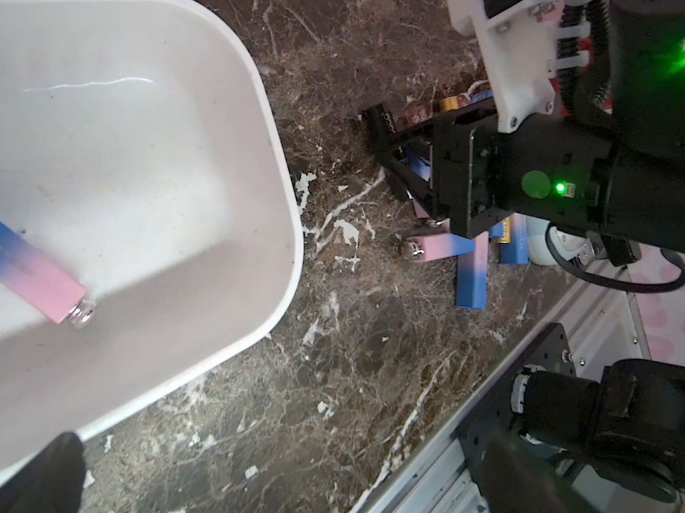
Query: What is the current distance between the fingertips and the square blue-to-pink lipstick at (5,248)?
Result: roughly 16.3 centimeters
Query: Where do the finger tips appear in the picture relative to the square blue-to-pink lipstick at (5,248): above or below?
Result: below
